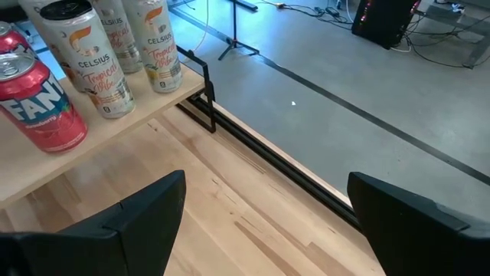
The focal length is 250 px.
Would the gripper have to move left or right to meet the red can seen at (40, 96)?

That's left.

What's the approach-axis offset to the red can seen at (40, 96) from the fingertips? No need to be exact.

Around 18 centimeters forward.

